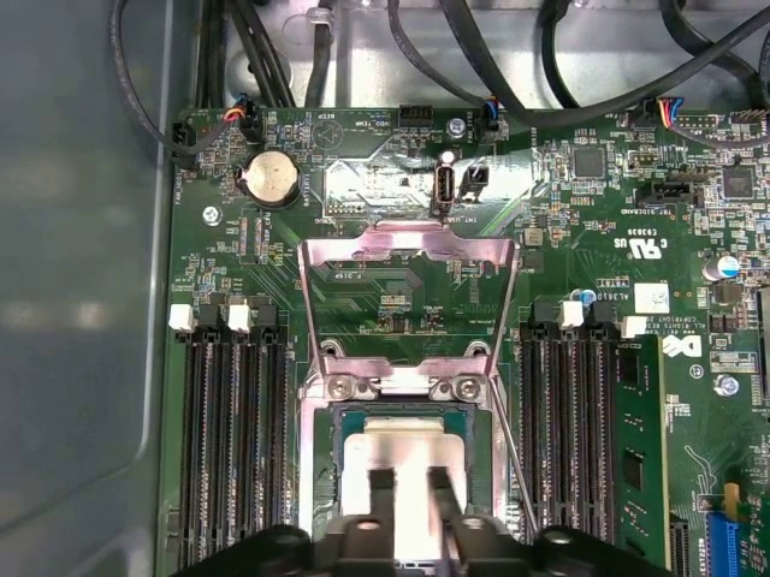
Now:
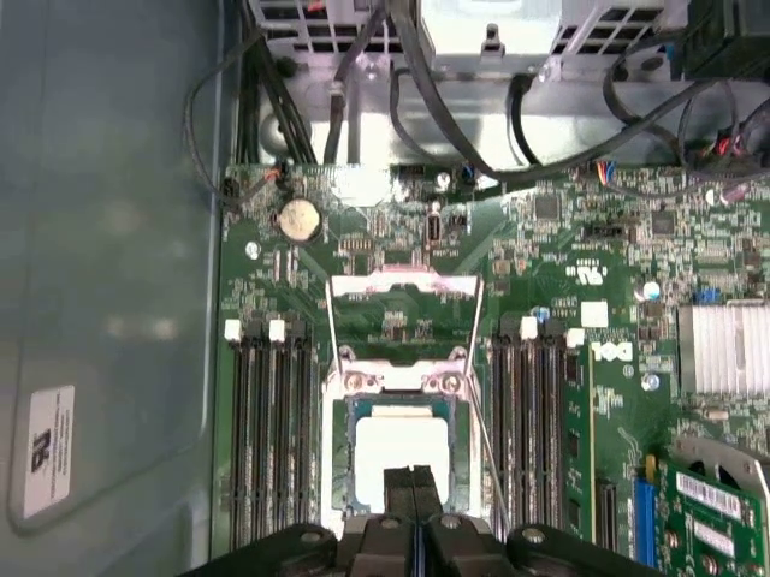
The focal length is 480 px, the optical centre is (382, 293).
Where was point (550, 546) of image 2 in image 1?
on the gripper
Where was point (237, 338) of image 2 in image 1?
[187, 327]
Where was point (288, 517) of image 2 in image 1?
hidden
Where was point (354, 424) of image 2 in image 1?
[341, 442]
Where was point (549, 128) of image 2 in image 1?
[587, 66]
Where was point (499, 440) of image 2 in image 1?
[532, 462]
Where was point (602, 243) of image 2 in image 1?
[660, 207]
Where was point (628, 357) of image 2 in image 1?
[696, 354]
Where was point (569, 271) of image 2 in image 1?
[619, 243]
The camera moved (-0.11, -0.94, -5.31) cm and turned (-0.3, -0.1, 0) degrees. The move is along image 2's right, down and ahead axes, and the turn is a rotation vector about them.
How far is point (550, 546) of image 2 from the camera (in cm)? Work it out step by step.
In image 1: it moves with the camera, so can't triangulate
Estimated depth ≈ 9.9 cm
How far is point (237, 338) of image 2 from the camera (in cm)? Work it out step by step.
In image 1: (187, 327)
Lens distortion: small
Without the rotation = (187, 327) rotated by (0.3, 0.1, 0) degrees = (188, 324)
Parallax in x = 188 - 237 = -49 px
Pixels from centre = 188 - 382 = -194 px
Depth = (focal length · move right - pixels from centre · move ahead) / parallax = (480 · (-0.11) - (-194) · (-5.31)) / (-49) = (-52.8 - 1030.14) / (-49) = -1082.94 / (-49) = 22.1 cm
